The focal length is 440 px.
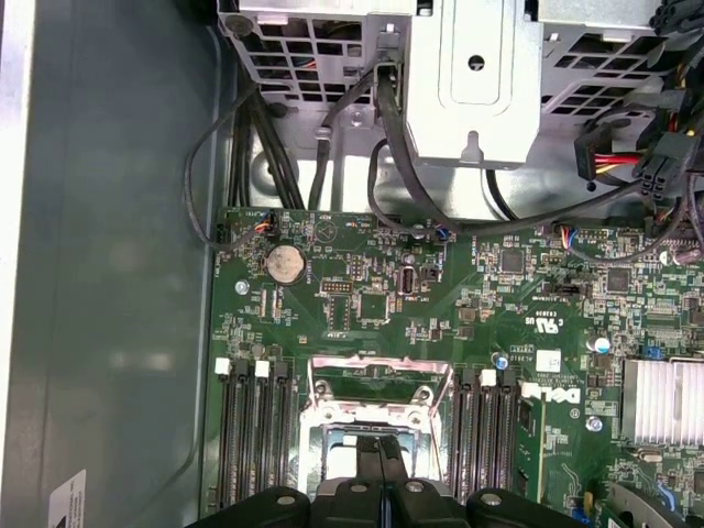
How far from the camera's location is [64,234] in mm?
119

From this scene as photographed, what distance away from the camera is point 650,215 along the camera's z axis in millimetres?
232

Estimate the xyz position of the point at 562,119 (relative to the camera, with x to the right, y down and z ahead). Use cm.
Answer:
(12.1, -8.6, 24.8)

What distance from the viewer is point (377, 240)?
0.24 m

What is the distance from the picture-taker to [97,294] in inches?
5.39

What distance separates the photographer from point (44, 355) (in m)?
0.11

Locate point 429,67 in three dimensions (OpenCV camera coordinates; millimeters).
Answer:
(28, -73, 157)

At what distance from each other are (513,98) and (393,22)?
0.05 m

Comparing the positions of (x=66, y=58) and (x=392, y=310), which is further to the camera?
(x=392, y=310)

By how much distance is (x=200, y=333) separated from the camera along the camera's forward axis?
0.759ft

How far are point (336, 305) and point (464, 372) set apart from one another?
78 millimetres

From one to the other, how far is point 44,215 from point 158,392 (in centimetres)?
10.1

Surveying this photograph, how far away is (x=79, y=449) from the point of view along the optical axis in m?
0.13

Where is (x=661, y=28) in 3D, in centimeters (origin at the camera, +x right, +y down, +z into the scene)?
(11.0, -8.5, 15.3)

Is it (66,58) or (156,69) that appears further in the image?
(156,69)

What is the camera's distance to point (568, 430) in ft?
0.77

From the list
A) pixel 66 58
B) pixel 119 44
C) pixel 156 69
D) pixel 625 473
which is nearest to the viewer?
pixel 66 58

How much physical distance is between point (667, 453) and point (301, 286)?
0.22 metres

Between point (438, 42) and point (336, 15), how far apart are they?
40mm

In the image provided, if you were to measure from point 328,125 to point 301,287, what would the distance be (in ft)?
0.31

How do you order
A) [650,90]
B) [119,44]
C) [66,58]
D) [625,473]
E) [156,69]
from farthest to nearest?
[625,473] > [650,90] > [156,69] > [119,44] > [66,58]

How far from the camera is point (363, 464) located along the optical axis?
13.0 centimetres

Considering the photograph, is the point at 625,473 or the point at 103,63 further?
the point at 625,473
